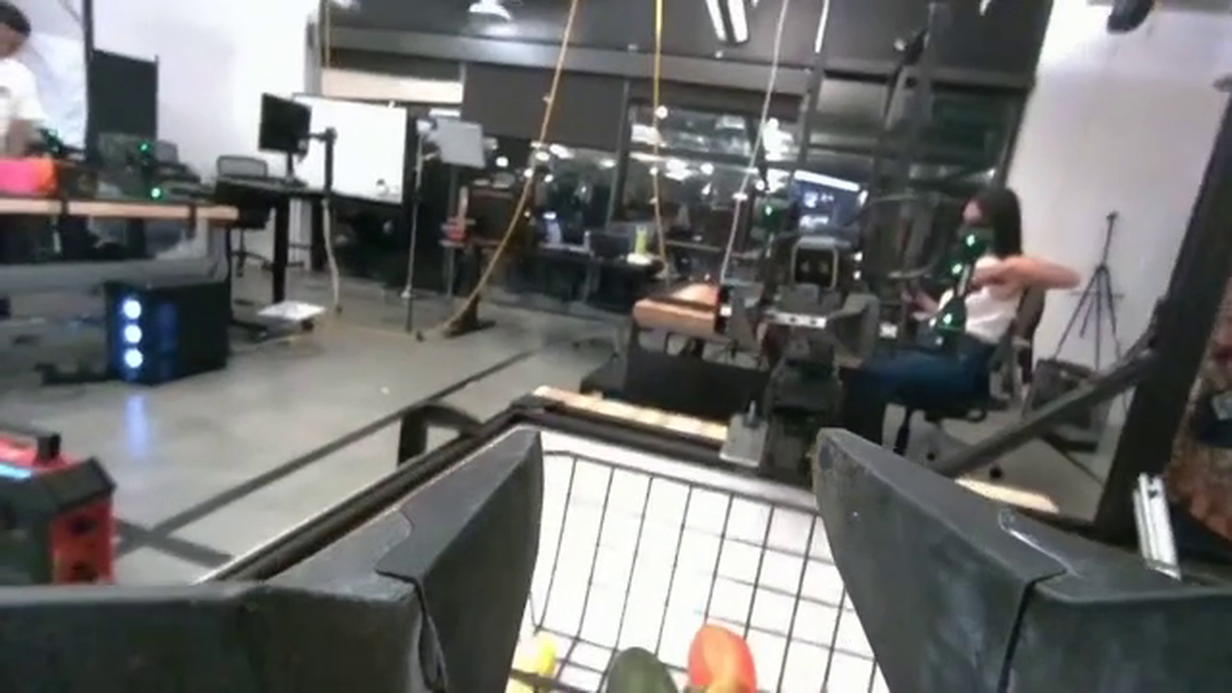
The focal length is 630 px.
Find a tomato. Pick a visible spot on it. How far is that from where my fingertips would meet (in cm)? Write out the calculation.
Where the fingertips would meet: at (680, 461), depth ≈ 11.0 cm
Tomato: at (720, 657), depth ≈ 39.0 cm
Ahead = object depth - fingertip depth = 39.0 - 11.0 = 28.0 cm
Right of the fingertips ≈ 5.2 cm
Down from the fingertips ≈ 17.3 cm
Straight-line distance = √(ahead² + right² + down²) = √(28.0² + 5.2² + 17.3²) = 33.3 cm
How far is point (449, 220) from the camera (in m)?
4.554
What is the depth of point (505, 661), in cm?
8.4
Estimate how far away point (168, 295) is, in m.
2.899
